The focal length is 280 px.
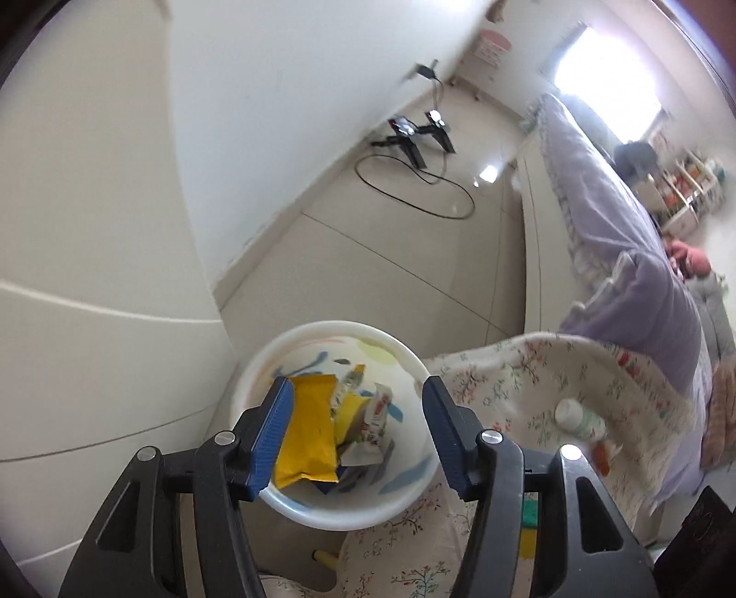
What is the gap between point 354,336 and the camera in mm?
265

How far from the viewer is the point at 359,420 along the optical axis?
0.262m

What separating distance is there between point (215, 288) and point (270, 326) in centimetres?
13.8

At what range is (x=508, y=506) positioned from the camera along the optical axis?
0.046m

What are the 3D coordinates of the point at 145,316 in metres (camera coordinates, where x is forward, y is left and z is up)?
(0.149, 0.144, -0.004)

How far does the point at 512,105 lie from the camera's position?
190.7cm

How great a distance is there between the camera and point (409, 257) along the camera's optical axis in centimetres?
72.8

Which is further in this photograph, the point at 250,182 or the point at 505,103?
the point at 505,103

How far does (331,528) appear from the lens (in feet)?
0.557

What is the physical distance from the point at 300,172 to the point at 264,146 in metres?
0.198

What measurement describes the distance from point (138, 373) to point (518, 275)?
3.271 feet

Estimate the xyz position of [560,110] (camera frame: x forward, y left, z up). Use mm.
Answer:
(816, -944, 940)

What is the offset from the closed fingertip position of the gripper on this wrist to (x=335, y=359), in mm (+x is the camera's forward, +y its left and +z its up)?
(152, 25, -16)

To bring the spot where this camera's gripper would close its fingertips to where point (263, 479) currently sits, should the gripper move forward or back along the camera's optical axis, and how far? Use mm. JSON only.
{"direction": "back", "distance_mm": 61}

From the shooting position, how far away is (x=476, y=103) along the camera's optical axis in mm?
1769

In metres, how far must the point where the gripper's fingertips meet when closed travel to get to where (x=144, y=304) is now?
0.146

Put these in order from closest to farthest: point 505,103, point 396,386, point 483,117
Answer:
point 396,386 → point 483,117 → point 505,103

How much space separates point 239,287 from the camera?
0.552 metres

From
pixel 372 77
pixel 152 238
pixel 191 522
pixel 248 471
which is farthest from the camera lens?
pixel 372 77

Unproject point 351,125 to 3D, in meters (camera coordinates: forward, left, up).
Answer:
(0.635, 0.024, 0.489)

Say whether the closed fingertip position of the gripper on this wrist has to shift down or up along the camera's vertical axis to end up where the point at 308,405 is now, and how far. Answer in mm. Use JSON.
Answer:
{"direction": "down", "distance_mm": 57}

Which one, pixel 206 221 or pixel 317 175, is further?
pixel 317 175

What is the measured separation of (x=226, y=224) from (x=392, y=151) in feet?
2.573

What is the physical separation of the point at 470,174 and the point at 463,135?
43.1 centimetres

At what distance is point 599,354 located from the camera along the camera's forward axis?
0.836 feet

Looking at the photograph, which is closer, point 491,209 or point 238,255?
point 238,255

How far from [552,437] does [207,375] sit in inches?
17.48
